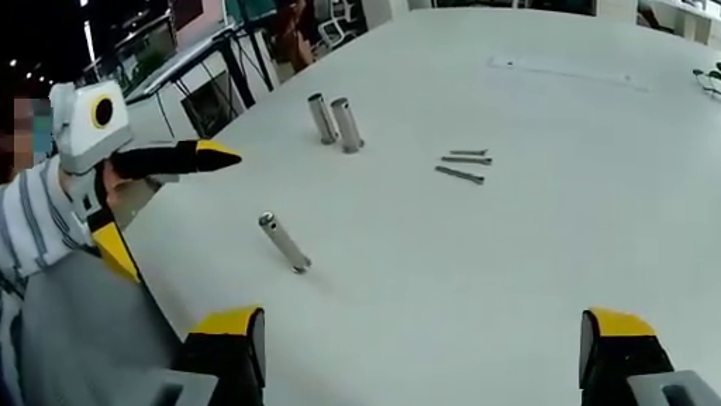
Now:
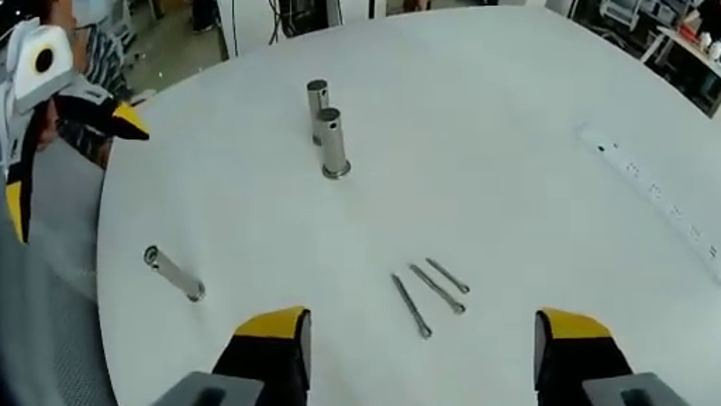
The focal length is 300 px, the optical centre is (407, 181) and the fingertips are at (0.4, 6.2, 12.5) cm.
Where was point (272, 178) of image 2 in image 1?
[311, 173]
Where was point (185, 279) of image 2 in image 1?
[293, 251]
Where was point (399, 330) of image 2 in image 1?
[456, 190]
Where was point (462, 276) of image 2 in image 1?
[479, 148]
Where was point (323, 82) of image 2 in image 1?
[318, 94]
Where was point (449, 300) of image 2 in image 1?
[479, 161]
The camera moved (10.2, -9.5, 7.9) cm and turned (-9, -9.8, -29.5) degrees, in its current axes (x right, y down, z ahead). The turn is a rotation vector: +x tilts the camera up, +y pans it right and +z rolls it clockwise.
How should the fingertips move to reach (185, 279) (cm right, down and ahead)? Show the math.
Match in image 1: (293, 251)
Lens distortion: too large to triangulate
Depth by eye ≈ 16.1 cm
Right of the camera ≈ -15.8 cm
Down from the camera ≈ 7.0 cm
From the fingertips = (right, down, depth) - fingertips = (-15.8, 7.0, 16.1) - (0.4, 6.2, 12.5) = (-16.2, 0.8, 3.6) cm
Between the fingers? no
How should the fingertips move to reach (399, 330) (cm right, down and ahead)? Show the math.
Match in image 1: (456, 190)
Lens distortion: too large to triangulate
Depth by eye ≈ 18.2 cm
Right of the camera ≈ -0.5 cm
Down from the camera ≈ 9.9 cm
From the fingertips = (right, down, depth) - fingertips = (-0.5, 9.9, 18.2) - (0.4, 6.2, 12.5) = (-0.9, 3.7, 5.7) cm
Between the fingers? no
